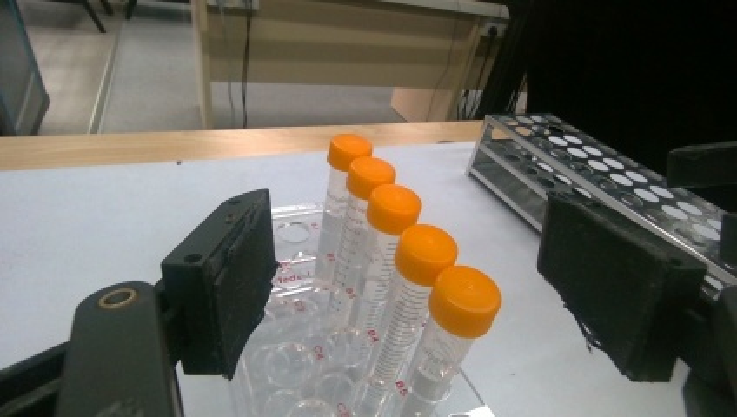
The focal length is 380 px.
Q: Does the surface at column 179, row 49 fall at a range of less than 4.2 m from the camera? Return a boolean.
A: True
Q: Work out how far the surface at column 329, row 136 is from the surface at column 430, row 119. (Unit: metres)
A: ~1.50 m
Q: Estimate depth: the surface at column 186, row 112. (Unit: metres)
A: ~1.94 m
